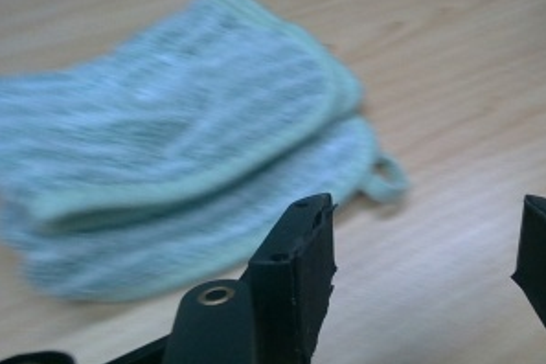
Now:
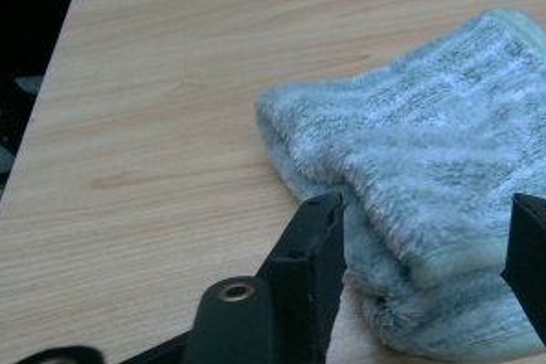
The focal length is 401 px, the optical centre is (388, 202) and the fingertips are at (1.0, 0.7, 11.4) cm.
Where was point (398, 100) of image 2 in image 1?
[106, 82]
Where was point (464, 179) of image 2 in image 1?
[123, 138]
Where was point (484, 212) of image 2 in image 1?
[152, 164]
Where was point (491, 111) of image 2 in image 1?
[184, 78]
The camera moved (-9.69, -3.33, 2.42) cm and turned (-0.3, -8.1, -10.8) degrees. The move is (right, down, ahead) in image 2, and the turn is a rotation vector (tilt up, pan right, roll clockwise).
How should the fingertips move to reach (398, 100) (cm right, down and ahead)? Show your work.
Same point in image 1: (106, 82)
Lens distortion: small
With the camera's turn undone = (106, 82) rotated by (0.3, 8.1, 10.8) degrees = (207, 47)
Disparity in x = 207 - 398 = -191 px
Pixels from centre = 207 - 388 = -181 px
Depth = (focal length * move right - pixels from centre * move ahead) / disparity = (401 * (-9.69) - (-181) * 2.42) / (-191) = (-3885.69 - (-438.02)) / (-191) = -3447.67 / (-191) = 18.1 cm
Right of the camera = (x - centre x) * depth / focal length = (398 - 388) * 18.1 / 401 = 0.5 cm
Down from the camera = (y - centre y) * depth / focal length = (100 - 202) * 18.1 / 401 = -4.6 cm
Offset = (right, down, depth) - fingertips = (0.5, -4.6, 18.1) - (1.0, 0.7, 11.4) = (-0.5, -5.3, 6.7) cm
Between the fingers? no
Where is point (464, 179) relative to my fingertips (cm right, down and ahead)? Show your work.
Same point in image 1: (123, 138)
Lens distortion: small
With the camera's turn undone = (123, 138) rotated by (0.3, 8.1, 10.8) degrees = (213, 101)
Disparity in x = 213 - 464 = -251 px
Pixels from centre = 213 - 388 = -175 px
Depth = (focal length * move right - pixels from centre * move ahead) / disparity = (401 * (-9.69) - (-175) * 2.42) / (-251) = (-3885.69 - (-423.5)) / (-251) = -3462.19 / (-251) = 13.8 cm
Right of the camera = (x - centre x) * depth / focal length = (464 - 388) * 13.8 / 401 = 2.6 cm
Down from the camera = (y - centre y) * depth / focal length = (179 - 202) * 13.8 / 401 = -0.8 cm
Offset = (right, down, depth) - fingertips = (2.6, -0.8, 13.8) - (1.0, 0.7, 11.4) = (1.6, -1.5, 2.4) cm
Between the fingers? no
